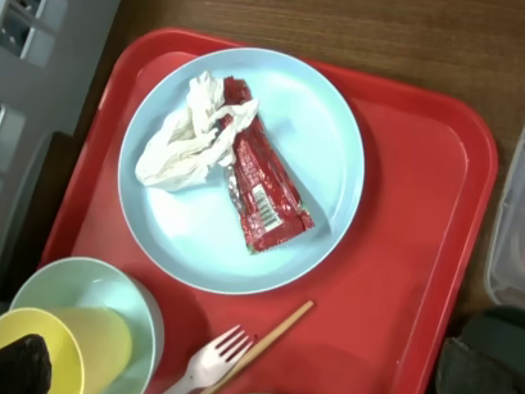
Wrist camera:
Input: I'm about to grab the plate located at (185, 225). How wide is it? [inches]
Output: ~7.2 inches
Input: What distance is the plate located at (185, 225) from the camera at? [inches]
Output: ~12.8 inches
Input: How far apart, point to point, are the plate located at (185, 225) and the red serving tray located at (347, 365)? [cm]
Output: ~15.6 centimeters
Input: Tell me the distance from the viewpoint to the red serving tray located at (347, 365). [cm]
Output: ~29.2 centimeters
